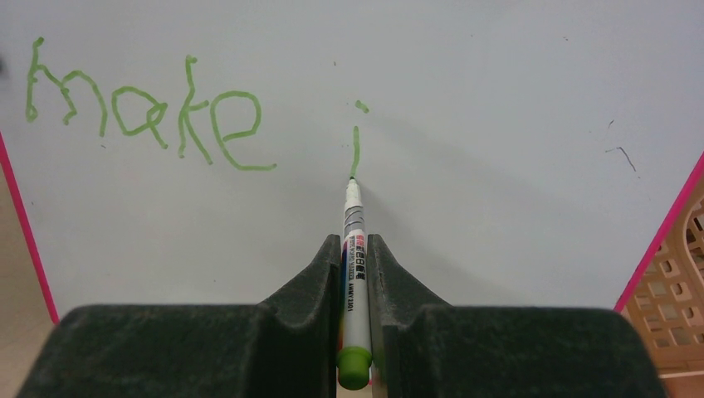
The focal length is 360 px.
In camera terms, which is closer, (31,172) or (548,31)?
(548,31)

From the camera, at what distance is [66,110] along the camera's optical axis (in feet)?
0.70

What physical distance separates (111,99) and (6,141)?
0.08 m

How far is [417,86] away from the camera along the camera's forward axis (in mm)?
193

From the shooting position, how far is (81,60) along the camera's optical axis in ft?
0.65

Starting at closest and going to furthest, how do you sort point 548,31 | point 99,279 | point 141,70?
point 548,31
point 141,70
point 99,279

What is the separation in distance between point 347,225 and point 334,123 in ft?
0.22

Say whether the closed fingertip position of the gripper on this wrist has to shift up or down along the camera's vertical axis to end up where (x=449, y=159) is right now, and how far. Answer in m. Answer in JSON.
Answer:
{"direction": "up", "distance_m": 0.042}

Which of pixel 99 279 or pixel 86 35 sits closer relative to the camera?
pixel 86 35

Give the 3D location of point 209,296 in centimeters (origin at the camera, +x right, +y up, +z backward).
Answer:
(-11.0, -6.7, -26.6)

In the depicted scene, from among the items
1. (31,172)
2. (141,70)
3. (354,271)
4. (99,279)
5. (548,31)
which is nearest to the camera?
(354,271)

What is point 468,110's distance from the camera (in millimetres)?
197

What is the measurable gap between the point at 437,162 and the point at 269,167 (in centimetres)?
10.1

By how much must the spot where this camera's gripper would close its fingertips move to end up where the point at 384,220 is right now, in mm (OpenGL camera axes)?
(18, 5, -80)

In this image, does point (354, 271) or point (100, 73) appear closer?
point (354, 271)

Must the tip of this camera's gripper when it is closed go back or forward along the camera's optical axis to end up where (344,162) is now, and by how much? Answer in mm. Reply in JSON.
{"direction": "forward", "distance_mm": 65}

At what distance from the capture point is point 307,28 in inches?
7.30

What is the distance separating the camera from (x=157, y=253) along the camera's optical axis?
0.828 feet

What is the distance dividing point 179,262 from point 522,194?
0.766 feet

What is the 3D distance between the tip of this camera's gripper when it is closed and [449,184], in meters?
0.09

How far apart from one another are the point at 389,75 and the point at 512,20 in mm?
66

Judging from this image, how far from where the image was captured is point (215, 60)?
19.5 cm

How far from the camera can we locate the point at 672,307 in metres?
0.31

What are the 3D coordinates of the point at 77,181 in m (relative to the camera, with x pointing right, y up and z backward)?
(-0.183, 0.016, -0.231)

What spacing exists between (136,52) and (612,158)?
0.893 feet

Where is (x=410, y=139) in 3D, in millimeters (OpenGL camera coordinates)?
(30, 38, -206)

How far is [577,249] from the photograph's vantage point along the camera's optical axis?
0.754 feet
